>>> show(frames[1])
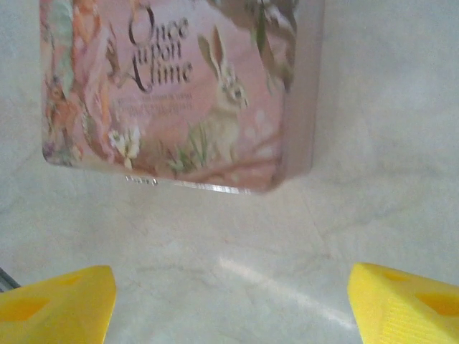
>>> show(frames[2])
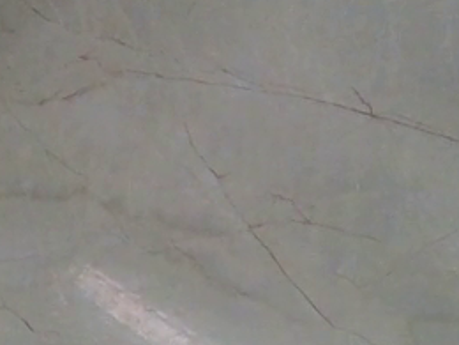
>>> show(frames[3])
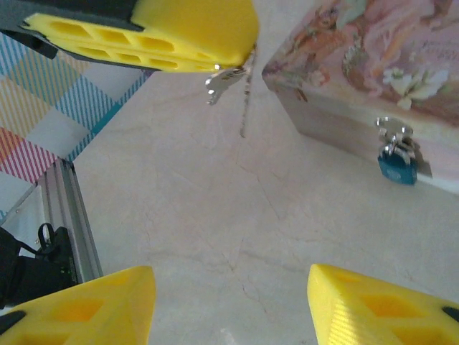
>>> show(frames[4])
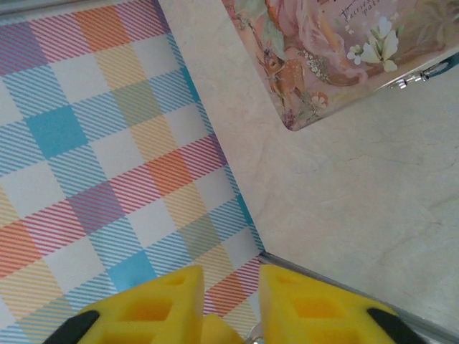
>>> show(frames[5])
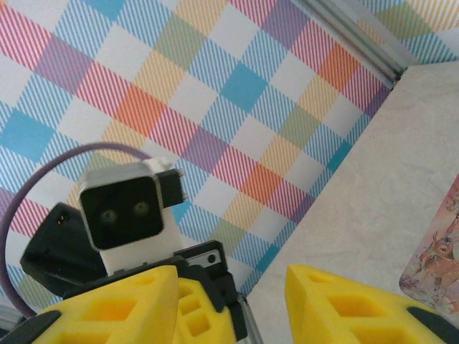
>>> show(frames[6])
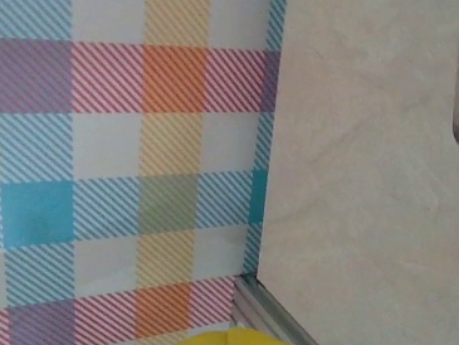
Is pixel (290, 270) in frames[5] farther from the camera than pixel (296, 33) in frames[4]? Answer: no
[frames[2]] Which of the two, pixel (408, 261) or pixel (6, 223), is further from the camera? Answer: pixel (6, 223)
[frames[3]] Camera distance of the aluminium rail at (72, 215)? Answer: 47.4 cm
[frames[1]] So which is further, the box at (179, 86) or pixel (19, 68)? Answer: pixel (19, 68)
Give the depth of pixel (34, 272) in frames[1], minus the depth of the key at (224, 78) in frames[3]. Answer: 38.5 cm
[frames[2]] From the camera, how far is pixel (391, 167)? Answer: 16.5 cm
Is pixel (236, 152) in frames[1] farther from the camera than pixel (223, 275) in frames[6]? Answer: no
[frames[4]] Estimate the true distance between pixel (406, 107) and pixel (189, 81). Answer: 52.6 cm
